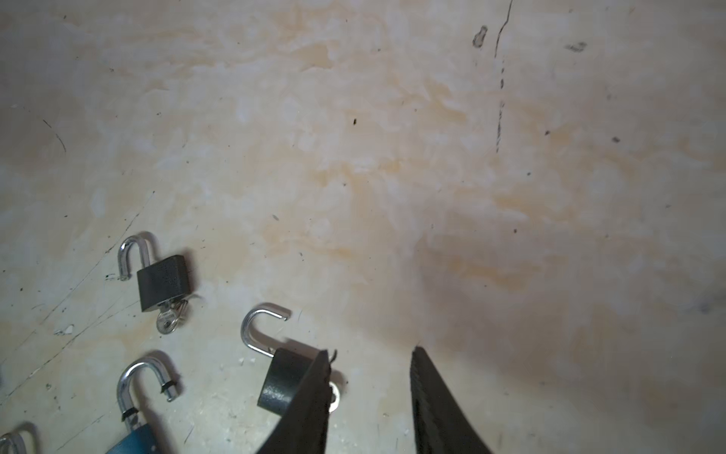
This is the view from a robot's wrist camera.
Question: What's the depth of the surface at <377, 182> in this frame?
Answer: Approximately 19.4 cm.

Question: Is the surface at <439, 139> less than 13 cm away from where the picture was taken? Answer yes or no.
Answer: No.

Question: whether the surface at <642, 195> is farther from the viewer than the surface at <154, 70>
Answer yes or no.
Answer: No.

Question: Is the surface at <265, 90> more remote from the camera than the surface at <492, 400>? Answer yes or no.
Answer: Yes.

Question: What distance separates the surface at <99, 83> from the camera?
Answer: Close to 24.2 cm.

